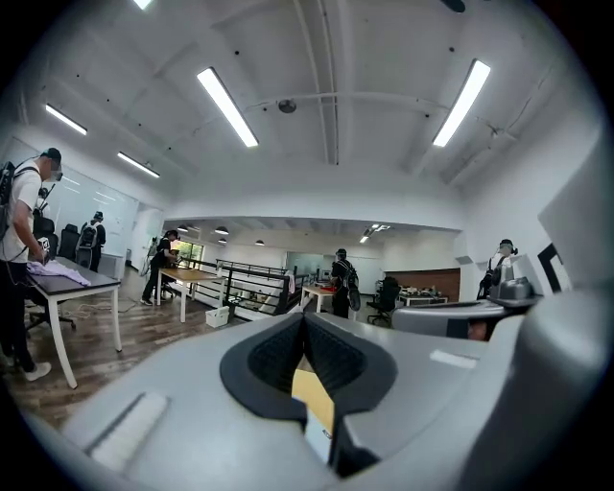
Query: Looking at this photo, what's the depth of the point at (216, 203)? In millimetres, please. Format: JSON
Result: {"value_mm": 3322}
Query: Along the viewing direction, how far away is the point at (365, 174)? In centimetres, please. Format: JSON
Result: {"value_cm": 275.9}
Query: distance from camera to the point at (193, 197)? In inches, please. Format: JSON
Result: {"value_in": 141.1}
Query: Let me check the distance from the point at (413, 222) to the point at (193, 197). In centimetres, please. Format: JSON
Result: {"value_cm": 560.8}
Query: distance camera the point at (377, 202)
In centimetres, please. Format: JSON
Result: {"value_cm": 259.9}
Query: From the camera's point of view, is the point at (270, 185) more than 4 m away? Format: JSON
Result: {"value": false}
